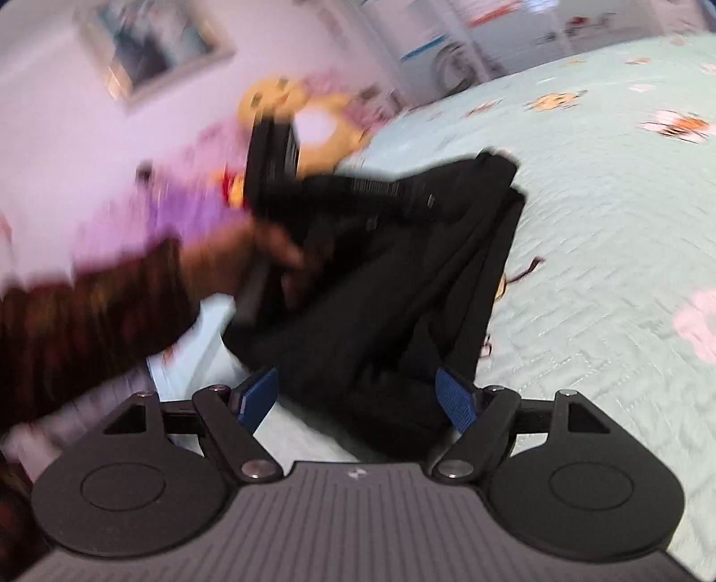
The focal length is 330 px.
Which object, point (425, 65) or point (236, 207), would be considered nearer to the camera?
point (236, 207)

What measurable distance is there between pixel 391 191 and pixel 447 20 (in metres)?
2.42

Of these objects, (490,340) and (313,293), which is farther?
(313,293)

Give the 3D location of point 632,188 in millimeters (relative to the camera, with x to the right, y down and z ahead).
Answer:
(257, -101, 225)

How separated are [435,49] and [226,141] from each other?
1704 mm

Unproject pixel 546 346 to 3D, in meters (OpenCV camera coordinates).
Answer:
(0.113, 0.032, 0.180)

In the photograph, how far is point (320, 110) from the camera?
4.549ft

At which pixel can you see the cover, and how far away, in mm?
(604,224), 221 mm

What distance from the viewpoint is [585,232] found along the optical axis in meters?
0.23

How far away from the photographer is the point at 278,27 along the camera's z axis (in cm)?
164.1

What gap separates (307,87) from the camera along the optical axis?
159.8 cm

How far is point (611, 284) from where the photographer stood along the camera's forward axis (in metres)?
0.18

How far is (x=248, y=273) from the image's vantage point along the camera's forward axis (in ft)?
1.01

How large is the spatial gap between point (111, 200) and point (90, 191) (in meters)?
0.13

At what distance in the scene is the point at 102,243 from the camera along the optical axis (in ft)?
3.49

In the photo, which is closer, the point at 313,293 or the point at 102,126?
the point at 313,293

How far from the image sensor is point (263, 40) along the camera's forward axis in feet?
5.22

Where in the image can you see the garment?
[381,291]

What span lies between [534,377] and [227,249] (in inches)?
10.54
